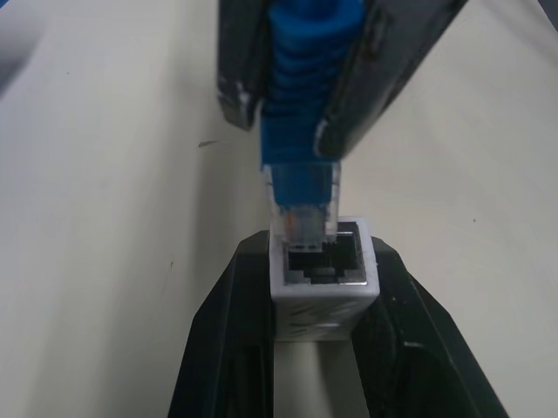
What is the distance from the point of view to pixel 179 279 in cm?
9.9

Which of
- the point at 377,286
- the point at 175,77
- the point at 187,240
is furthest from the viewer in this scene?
the point at 175,77

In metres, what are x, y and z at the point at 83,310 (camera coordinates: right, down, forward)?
(-0.054, 0.027, 0.093)

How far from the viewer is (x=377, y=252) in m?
0.08

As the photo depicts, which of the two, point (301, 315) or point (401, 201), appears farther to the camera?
point (401, 201)

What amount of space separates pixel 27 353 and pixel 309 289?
77mm

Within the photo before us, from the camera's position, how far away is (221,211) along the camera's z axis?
0.368 ft

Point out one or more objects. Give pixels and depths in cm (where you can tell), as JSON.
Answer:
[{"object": "white coupler", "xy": [321, 271], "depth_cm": 6.6}, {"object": "blue cable", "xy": [302, 95]}]

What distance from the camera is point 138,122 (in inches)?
5.16

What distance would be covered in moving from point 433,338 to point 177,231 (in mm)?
77

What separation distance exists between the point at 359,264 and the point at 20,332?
90 millimetres

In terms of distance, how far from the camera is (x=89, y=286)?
0.10 metres

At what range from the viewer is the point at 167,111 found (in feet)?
0.44

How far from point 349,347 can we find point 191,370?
0.152 feet

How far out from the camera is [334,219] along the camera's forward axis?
6.3 centimetres

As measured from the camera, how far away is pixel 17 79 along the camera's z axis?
13.8cm

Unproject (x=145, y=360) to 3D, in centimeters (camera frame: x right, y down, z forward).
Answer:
(-3.4, 3.9, 8.8)

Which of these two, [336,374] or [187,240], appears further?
[187,240]
